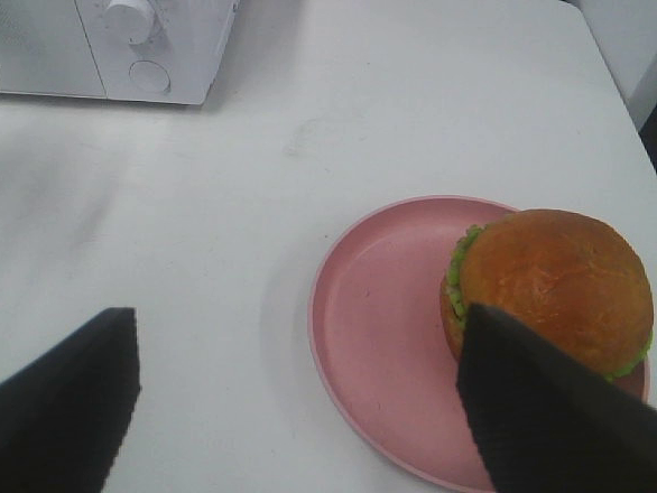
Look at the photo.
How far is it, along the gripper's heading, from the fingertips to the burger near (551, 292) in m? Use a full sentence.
The forward offset of the burger near (551, 292) from the gripper's fingertips along the tool axis is 0.148 metres.
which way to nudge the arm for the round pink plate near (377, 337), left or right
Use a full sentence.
Compared with the jaws, the round pink plate near (377, 337) is off to the right.
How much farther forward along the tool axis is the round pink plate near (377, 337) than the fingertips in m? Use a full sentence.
The round pink plate near (377, 337) lies ahead of the gripper tips, along the gripper axis, by 0.218 metres.
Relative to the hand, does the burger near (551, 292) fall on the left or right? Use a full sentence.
Relative to my fingers, the burger near (551, 292) is on my right.
